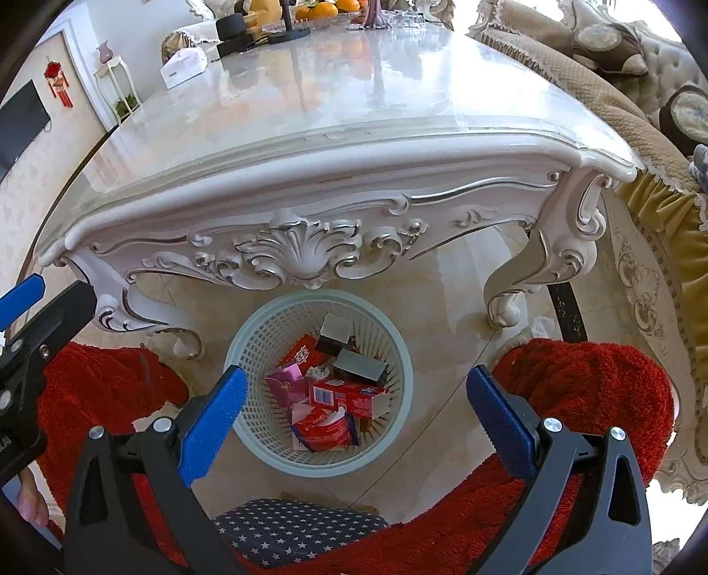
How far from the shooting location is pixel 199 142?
15.7 centimetres

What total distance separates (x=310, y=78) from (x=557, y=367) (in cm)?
37.7

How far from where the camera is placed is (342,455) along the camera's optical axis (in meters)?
0.307

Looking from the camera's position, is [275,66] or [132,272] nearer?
[275,66]

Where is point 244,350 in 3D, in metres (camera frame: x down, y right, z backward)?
(0.086, -0.162, -0.357)

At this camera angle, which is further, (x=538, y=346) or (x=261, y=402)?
(x=261, y=402)

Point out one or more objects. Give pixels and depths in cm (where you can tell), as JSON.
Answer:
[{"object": "mesh wastebasket", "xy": [261, 340]}, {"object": "table", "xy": [309, 132], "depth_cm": 14.3}]

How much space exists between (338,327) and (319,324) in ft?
0.142

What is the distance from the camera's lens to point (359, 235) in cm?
26.4

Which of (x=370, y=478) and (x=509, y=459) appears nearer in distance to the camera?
(x=509, y=459)

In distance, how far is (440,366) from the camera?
1.746 feet

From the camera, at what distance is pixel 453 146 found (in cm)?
14.6

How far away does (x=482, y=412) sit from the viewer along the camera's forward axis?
3.42 inches

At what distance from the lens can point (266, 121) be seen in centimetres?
15.7

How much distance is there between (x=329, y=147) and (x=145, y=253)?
0.272 metres

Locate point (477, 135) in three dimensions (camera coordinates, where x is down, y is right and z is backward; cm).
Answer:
(-10.1, 7.7, -14.4)

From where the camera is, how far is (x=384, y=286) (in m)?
0.624

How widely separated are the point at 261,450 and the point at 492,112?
1.368 feet
